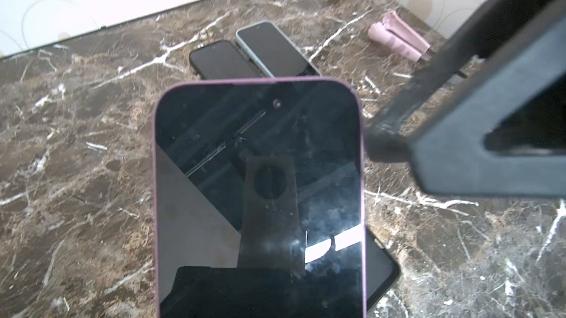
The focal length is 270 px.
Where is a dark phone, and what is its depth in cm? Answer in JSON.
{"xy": [218, 61], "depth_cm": 40.1}
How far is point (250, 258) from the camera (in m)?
0.093
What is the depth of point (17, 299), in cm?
24.4
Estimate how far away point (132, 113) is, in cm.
35.2
